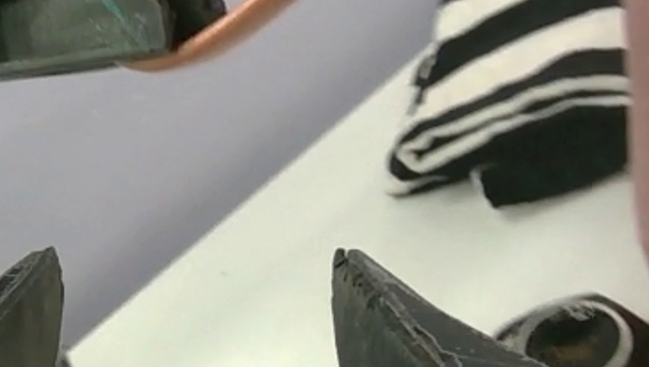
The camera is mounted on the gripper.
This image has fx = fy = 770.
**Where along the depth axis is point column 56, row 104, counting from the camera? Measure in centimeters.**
75.5 cm.

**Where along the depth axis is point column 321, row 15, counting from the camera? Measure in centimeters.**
87.0 cm.

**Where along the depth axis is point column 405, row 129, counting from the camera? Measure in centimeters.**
68.5 cm.

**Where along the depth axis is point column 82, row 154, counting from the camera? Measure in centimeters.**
78.3 cm.

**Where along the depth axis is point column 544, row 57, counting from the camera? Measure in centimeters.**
64.0 cm.

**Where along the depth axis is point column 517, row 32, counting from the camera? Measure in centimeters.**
69.2 cm.

